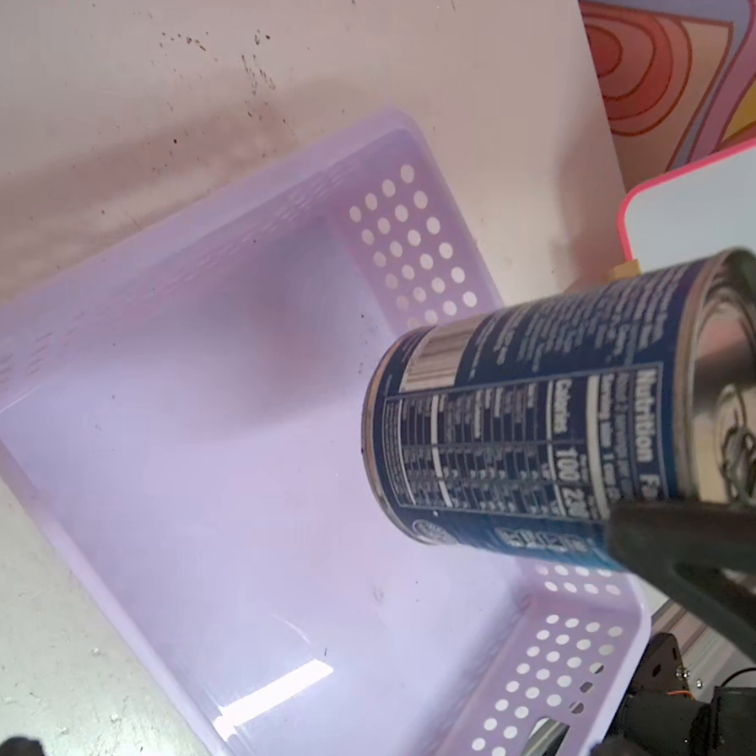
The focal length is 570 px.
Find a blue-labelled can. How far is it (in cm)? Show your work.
Pixel: (561, 406)
Endpoints: (551, 298), (607, 520)
Size in pixels = sqrt((607 - 551)**2 + (520 - 298)**2) = 229 px
Physical size ~ 6.4 cm
Distance from the camera = focal length * physical size / size in pixels = 570 * 6.4 / 229 = 15.9 cm
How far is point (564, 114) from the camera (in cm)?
52.5
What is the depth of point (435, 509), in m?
0.195
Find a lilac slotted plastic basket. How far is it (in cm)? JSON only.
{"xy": [364, 662], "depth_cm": 33.8}
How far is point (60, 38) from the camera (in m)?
0.280
